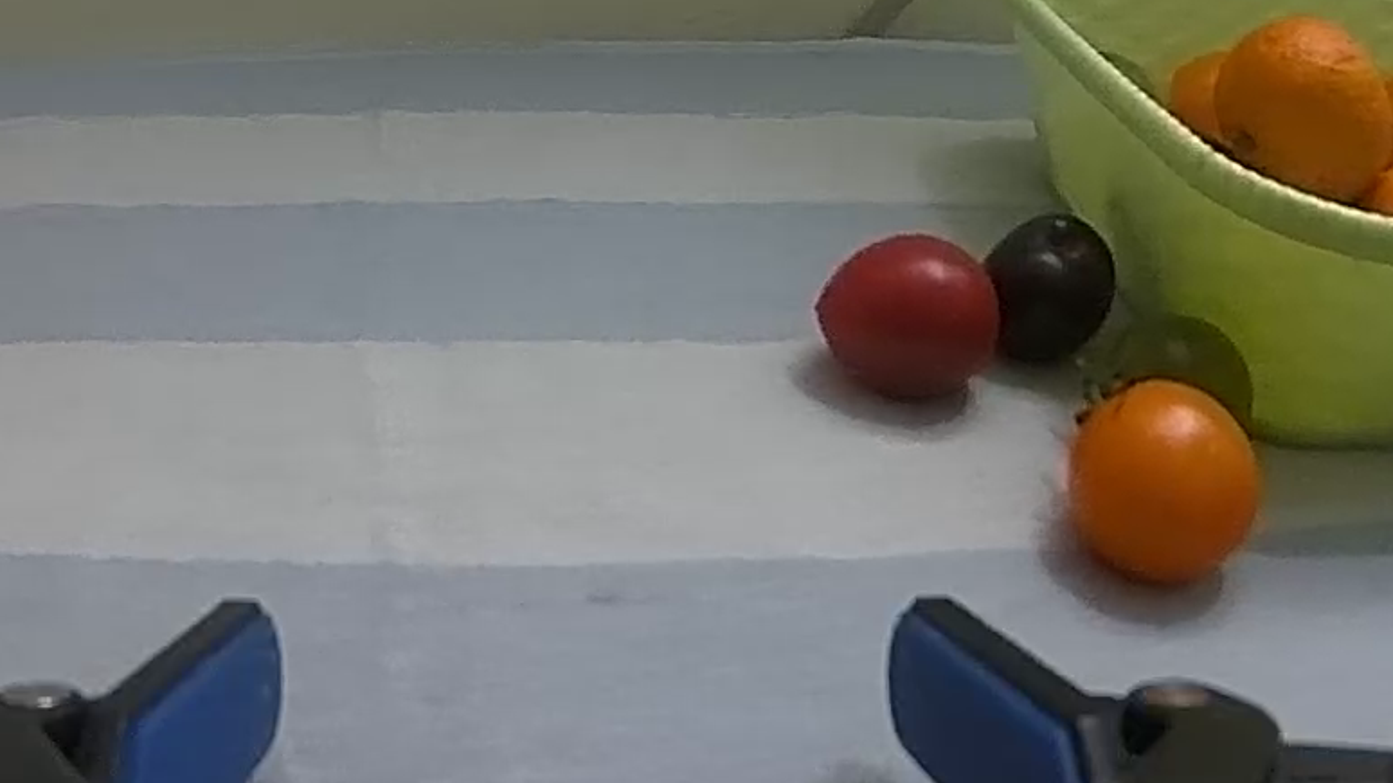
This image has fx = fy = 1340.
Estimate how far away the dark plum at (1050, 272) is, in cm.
25.7
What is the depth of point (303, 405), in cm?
23.9
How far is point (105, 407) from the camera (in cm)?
23.5
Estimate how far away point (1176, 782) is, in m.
0.085
